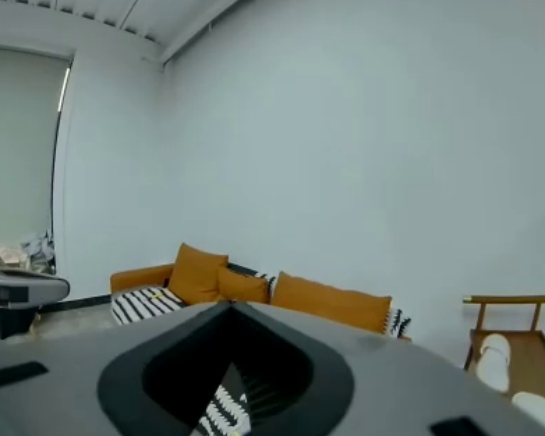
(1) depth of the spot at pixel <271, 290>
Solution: Approximately 114.9 cm.
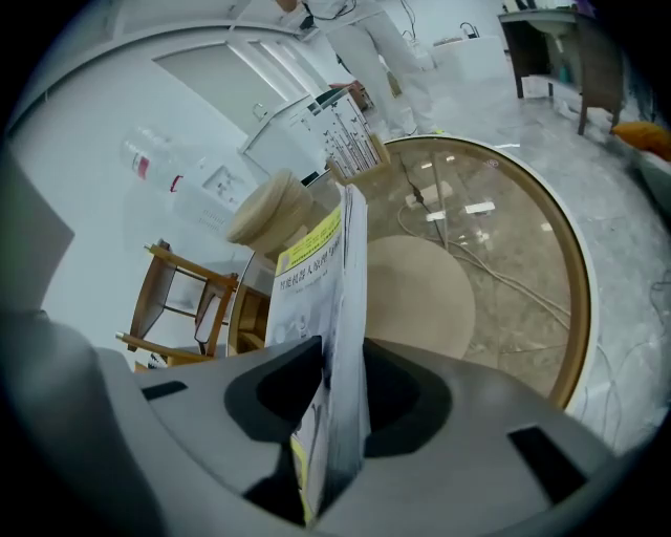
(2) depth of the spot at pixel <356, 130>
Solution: Approximately 21.2 cm.
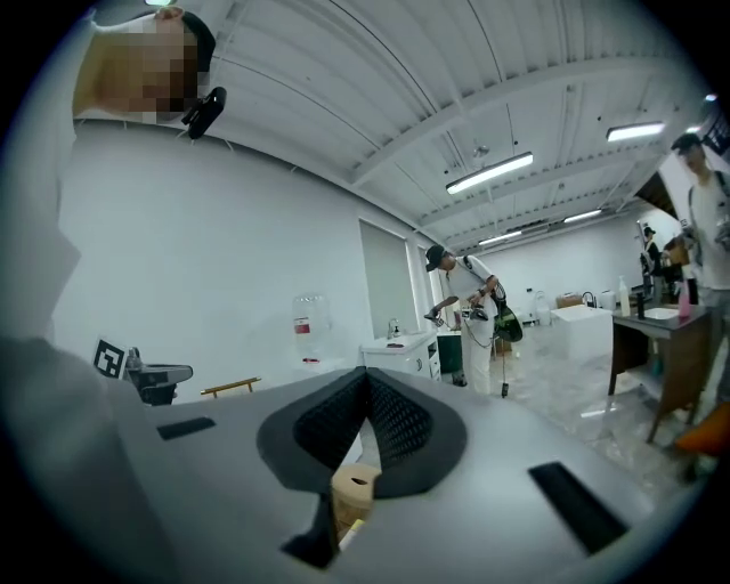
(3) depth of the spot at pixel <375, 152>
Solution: Approximately 178.1 cm.
